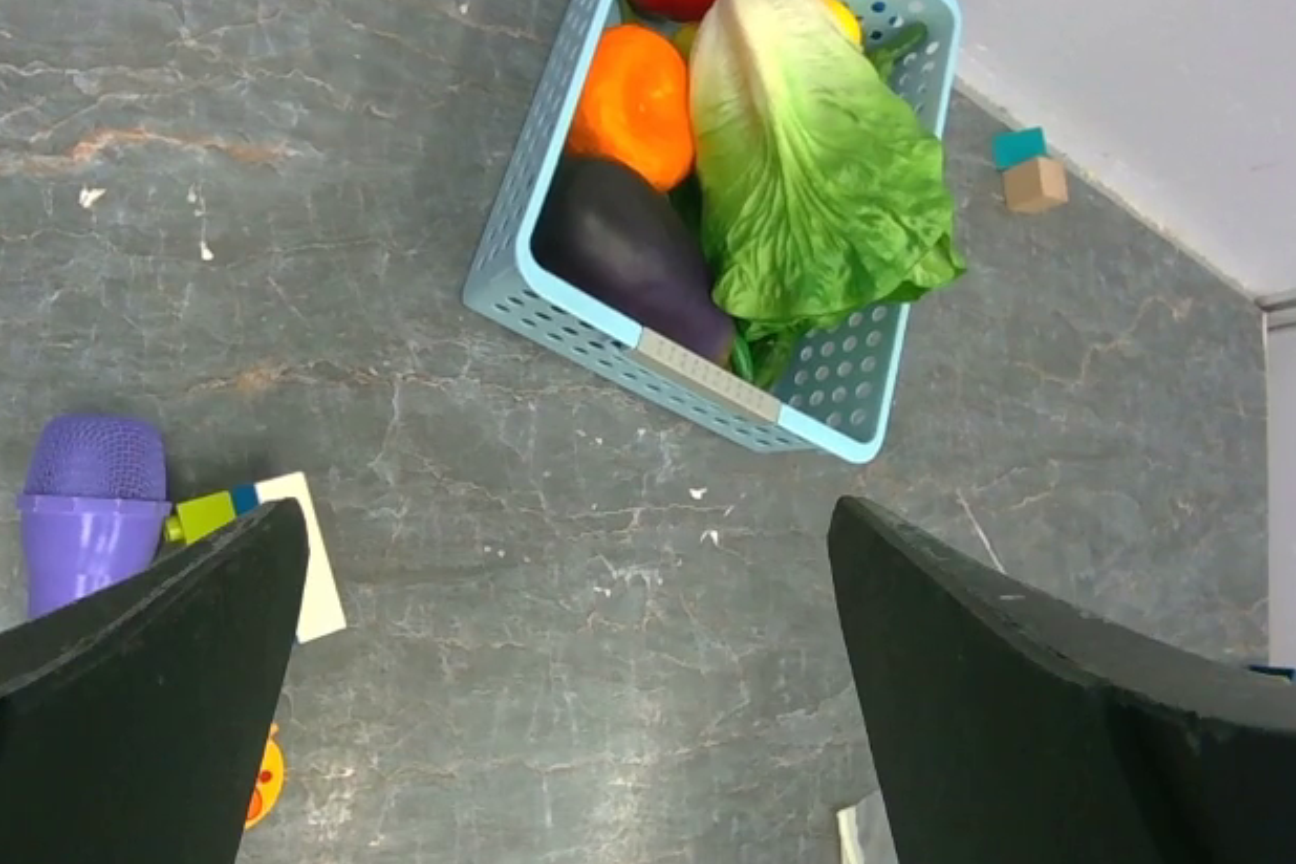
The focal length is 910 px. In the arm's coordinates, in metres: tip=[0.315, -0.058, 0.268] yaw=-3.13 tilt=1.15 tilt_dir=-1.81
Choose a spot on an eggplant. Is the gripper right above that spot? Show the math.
Eggplant: pixel (617, 244)
Where the gripper would land: (264, 562)
Error right in the image: about 0.126 m
Error up in the image: about 0.136 m
Image right, in the arm's axes = (cos(yaw), sin(yaw)) = (cos(-3.13), sin(-3.13)) = (-1.000, -0.012)
Image up, in the arm's axes = (-sin(yaw), cos(yaw)) = (0.012, -1.000)
Move = error right * image right + error up * image up = 0.126 * (-1.000, -0.012) + 0.136 * (0.012, -1.000) = (-0.124, -0.138) m
Target = tip + move = (0.315, -0.058) + (-0.124, -0.138) = (0.191, -0.196) m
Length of the move = sqrt((-0.124)^2 + (-0.138)^2) = 0.186 m
Lined up (within 0.02 m)? 0.186 >= 0.02, so no
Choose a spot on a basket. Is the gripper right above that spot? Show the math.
Basket: pixel (789, 416)
Where the gripper would land: (264, 562)
Error right in the image: about 0.213 m
Error up in the image: about 0.066 m
Image right, in the arm's axes = (cos(yaw), sin(yaw)) = (cos(-3.13), sin(-3.13)) = (-1.000, -0.012)
Image up, in the arm's axes = (-sin(yaw), cos(yaw)) = (0.012, -1.000)
Move = error right * image right + error up * image up = 0.213 * (-1.000, -0.012) + 0.066 * (0.012, -1.000) = (-0.212, -0.069) m
Target = tip + move = (0.315, -0.058) + (-0.212, -0.069) = (0.103, -0.127) m
Length of the move = sqrt((-0.212)^2 + (-0.069)^2) = 0.223 m
Lined up (within 0.02 m)? 0.223 >= 0.02, so no
